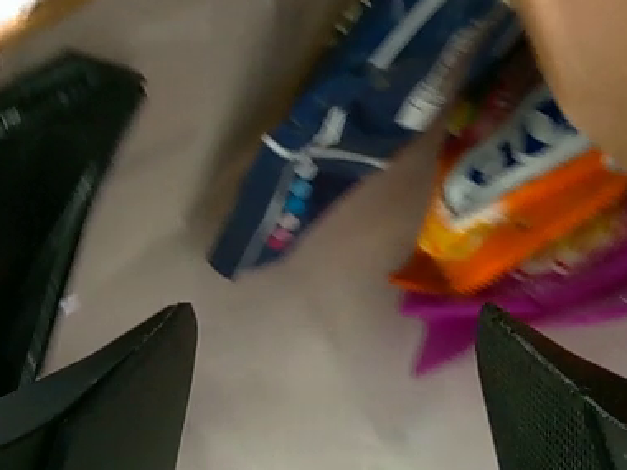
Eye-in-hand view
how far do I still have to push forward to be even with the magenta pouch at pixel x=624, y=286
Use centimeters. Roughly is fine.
3 centimeters

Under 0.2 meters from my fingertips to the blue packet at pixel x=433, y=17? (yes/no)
yes

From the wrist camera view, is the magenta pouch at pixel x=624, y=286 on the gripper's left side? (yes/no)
no

